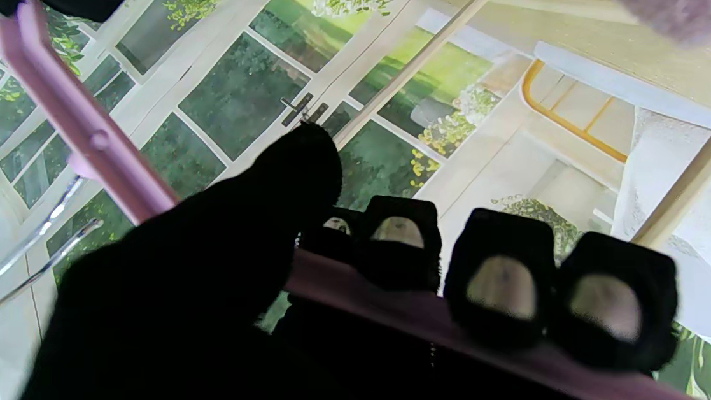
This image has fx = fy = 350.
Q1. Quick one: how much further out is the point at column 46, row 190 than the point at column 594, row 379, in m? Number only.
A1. 0.650

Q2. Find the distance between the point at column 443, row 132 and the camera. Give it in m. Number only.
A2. 0.510

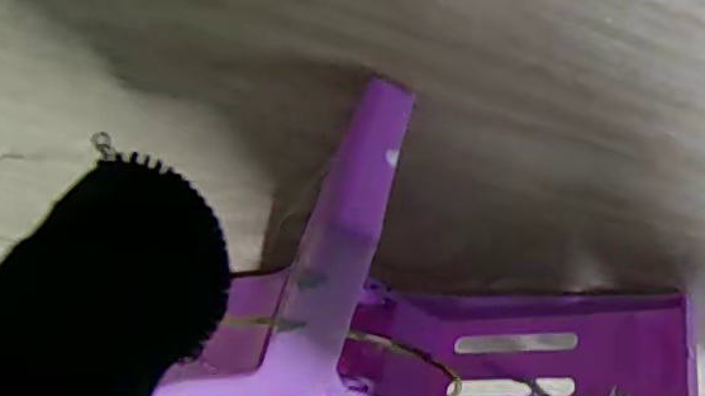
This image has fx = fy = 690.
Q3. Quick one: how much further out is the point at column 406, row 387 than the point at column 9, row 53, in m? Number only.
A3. 0.027

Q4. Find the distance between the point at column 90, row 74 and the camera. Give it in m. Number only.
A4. 0.123

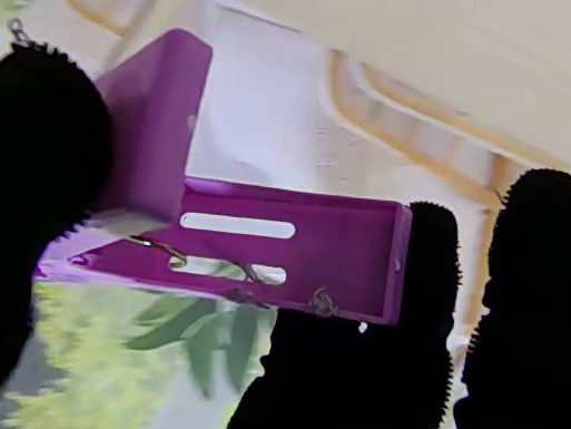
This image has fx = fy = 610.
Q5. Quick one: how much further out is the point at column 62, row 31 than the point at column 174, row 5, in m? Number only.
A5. 0.190

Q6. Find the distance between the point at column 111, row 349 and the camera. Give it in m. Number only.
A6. 0.557

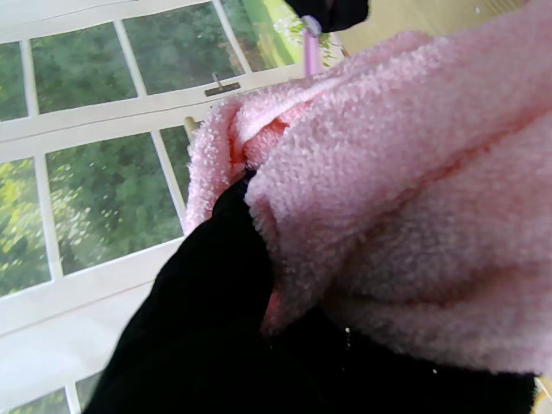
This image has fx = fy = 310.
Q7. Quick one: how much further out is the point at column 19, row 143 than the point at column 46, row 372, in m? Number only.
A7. 0.117

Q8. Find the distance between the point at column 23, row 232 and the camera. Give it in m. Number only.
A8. 0.467

